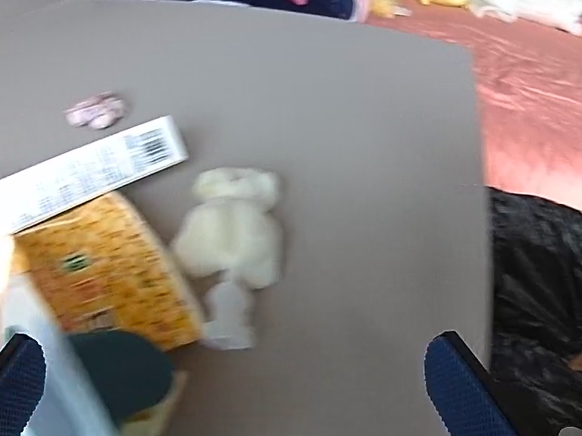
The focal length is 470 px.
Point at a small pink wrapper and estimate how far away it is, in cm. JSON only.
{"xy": [97, 111], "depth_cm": 30.2}
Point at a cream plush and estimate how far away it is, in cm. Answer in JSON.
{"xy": [232, 229], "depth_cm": 20.1}
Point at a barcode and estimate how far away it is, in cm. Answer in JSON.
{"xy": [149, 146], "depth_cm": 24.6}
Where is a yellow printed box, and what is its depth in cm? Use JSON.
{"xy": [114, 267], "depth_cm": 19.9}
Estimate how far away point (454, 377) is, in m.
0.09
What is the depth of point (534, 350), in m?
0.45
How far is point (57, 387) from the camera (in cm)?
11.5
